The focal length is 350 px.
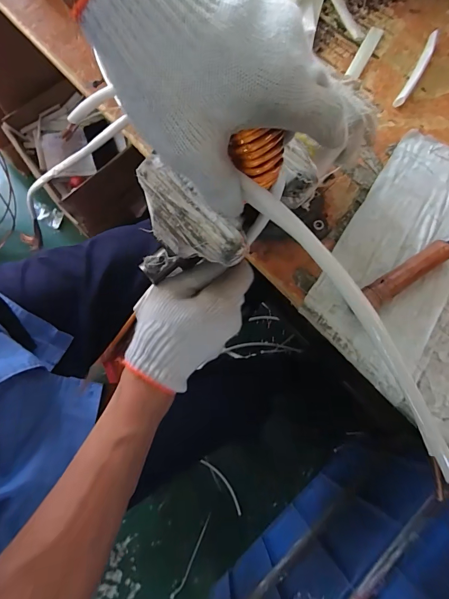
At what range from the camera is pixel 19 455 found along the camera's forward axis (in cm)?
43.1

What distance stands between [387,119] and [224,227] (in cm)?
33.3

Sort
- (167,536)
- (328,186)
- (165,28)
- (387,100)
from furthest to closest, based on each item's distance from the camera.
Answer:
(167,536) → (387,100) → (328,186) → (165,28)

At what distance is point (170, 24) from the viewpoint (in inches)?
5.42

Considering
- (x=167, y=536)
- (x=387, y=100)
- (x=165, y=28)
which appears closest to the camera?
(x=165, y=28)

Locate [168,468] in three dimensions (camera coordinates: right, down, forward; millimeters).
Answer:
(-162, 458, 1064)

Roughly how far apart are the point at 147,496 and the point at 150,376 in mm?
902

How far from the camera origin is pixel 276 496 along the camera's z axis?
1.11 metres

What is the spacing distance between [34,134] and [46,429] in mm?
866

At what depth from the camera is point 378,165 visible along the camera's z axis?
16.19 inches

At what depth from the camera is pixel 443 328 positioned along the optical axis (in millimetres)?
369

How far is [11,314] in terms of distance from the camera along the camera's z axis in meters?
0.47

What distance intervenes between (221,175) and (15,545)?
0.31 meters

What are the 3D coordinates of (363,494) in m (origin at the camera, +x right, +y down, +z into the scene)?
(0.281, 0.386, 0.803)

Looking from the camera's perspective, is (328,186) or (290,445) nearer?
(328,186)

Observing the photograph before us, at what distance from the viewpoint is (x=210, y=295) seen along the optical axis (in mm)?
301

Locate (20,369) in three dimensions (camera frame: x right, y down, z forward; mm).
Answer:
(-241, 76, 419)

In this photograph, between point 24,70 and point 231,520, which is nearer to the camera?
point 24,70

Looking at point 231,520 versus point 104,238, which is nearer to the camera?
point 104,238

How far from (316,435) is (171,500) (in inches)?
17.44

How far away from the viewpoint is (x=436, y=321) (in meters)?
0.37

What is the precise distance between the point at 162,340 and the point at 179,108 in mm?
188

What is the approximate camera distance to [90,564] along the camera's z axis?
269 mm
